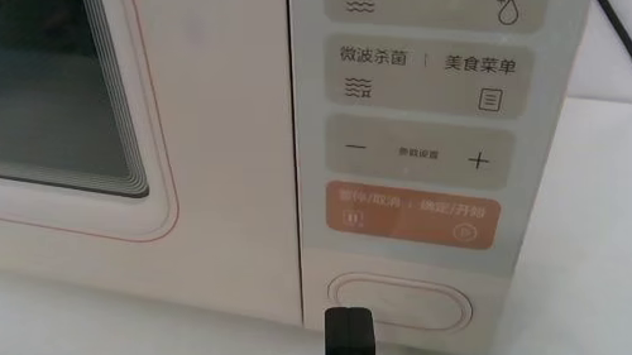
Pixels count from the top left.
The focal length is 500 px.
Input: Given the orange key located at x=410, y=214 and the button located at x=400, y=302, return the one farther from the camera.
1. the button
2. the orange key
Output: 1
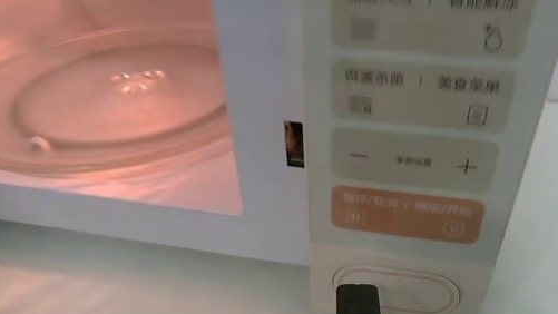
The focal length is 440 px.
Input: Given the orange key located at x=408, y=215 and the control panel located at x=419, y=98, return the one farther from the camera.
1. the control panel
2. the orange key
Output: 2
